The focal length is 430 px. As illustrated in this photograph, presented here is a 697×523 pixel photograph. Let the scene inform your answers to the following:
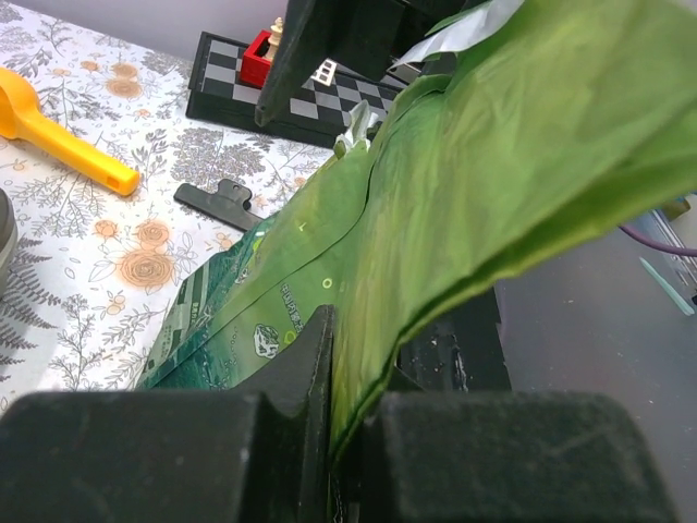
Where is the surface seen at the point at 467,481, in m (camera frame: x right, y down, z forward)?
(0.009, 0.015, 0.030)

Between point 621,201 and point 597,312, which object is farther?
point 597,312

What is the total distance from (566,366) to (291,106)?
448mm

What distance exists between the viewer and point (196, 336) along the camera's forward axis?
20.5 cm

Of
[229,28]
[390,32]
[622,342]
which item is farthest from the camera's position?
[229,28]

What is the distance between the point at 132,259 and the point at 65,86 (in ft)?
0.873

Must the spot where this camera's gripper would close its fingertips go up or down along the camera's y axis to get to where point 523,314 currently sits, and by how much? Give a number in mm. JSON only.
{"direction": "down", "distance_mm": 39}

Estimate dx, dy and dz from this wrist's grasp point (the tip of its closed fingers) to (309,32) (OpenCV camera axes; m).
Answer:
(-0.014, -0.139, 0.071)

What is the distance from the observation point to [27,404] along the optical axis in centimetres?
3.4

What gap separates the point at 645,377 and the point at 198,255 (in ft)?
1.713

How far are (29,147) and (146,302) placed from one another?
21.3 cm

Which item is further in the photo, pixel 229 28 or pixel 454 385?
pixel 229 28

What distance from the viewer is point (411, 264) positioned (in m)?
0.084

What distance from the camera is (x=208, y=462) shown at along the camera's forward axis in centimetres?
3.0

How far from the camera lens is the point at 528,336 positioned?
0.477 meters

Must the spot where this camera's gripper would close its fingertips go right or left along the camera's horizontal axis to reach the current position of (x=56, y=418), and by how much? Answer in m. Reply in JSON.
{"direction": "left", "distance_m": 0.020}

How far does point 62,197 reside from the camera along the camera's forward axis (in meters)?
0.388

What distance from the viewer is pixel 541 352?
46.7 centimetres

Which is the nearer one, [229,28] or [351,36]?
[351,36]

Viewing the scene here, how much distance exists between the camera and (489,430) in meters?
0.032

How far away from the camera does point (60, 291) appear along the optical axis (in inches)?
13.08

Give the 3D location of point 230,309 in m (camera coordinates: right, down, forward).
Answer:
(-0.048, 0.020, 0.188)

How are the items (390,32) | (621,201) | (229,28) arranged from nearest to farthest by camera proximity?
(621,201)
(390,32)
(229,28)

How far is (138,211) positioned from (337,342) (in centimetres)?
36.2

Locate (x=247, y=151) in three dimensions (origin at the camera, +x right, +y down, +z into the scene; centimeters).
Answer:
(-11.2, -13.8, 51.8)

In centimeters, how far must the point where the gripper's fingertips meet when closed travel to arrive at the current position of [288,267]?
3.4

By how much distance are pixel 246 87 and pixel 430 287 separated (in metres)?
0.531
